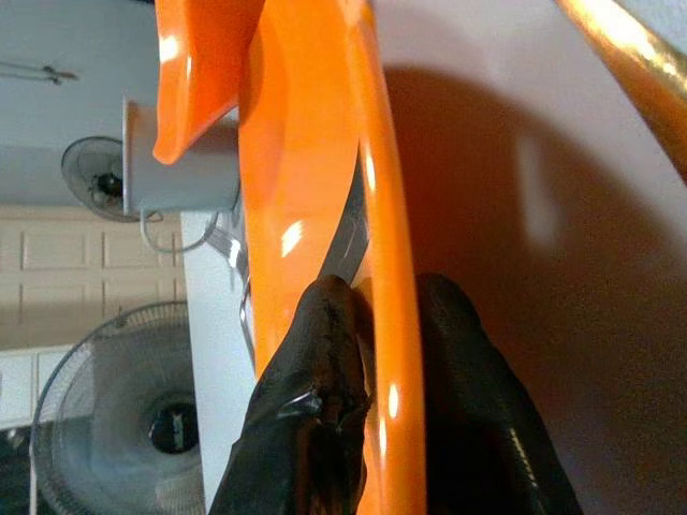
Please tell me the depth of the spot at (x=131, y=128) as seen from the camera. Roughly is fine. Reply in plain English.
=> The distance from the camera to the spot at (x=131, y=128) is 28 cm.
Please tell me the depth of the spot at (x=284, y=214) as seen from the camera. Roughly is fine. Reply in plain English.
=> The distance from the camera to the spot at (x=284, y=214) is 17 cm.
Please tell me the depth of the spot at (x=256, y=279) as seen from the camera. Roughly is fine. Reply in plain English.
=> The distance from the camera to the spot at (x=256, y=279) is 21 cm.
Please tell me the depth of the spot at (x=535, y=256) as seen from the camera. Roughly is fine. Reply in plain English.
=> The distance from the camera to the spot at (x=535, y=256) is 9 cm.
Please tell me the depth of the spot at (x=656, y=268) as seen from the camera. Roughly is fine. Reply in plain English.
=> The distance from the camera to the spot at (x=656, y=268) is 7 cm.
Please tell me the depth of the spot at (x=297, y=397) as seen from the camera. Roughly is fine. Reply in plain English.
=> The distance from the camera to the spot at (x=297, y=397) is 6 cm.
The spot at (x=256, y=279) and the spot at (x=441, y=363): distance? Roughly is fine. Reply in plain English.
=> The 3D distance between the spot at (x=256, y=279) and the spot at (x=441, y=363) comes to 15 cm.
